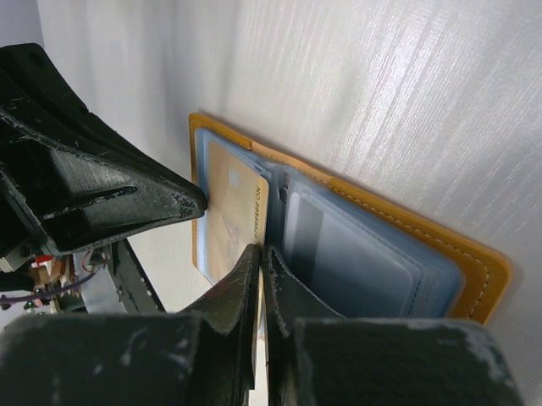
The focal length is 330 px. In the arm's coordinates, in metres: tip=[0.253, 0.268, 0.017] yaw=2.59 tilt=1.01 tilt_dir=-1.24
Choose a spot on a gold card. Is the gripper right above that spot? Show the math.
Gold card: pixel (238, 190)
Spot straight below the gripper: (274, 246)
Gap right in the image ≈ -0.012 m
Gap up in the image ≈ 0.025 m
Image right, in the arm's axes = (cos(yaw), sin(yaw)) = (cos(2.59), sin(2.59)) = (-0.852, 0.524)
Image up, in the arm's axes = (-sin(yaw), cos(yaw)) = (-0.524, -0.852)
Move = gap right × image right + gap up × image up = -0.012 × (-0.852, 0.524) + 0.025 × (-0.524, -0.852) = (-0.003, -0.028) m
Target = tip + move = (0.253, 0.268) + (-0.003, -0.028) = (0.250, 0.240) m
Length of the move = √((-0.003)² + (-0.028)²) = 0.028 m
Lined up (within 0.02 m)? 0.028 ≥ 0.02, so no
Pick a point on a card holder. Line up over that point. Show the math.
Card holder: pixel (371, 258)
Spot straight below the gripper: (274, 246)
Gap right in the image ≈ 0.058 m
Gap up in the image ≈ 0.020 m, after correcting for the viewing angle (in raw pixels, the point is below the landing spot)
Image right, in the arm's axes = (cos(yaw), sin(yaw)) = (cos(2.59), sin(2.59)) = (-0.852, 0.524)
Image up, in the arm's axes = (-sin(yaw), cos(yaw)) = (-0.524, -0.852)
Move = gap right × image right + gap up × image up = 0.058 × (-0.852, 0.524) + 0.020 × (-0.524, -0.852) = (-0.060, 0.013) m
Target = tip + move = (0.253, 0.268) + (-0.060, 0.013) = (0.193, 0.281) m
Length of the move = √((-0.060)² + 0.013²) = 0.061 m
Lined up before the move (within 0.02 m)? 0.061 ≥ 0.02, so no
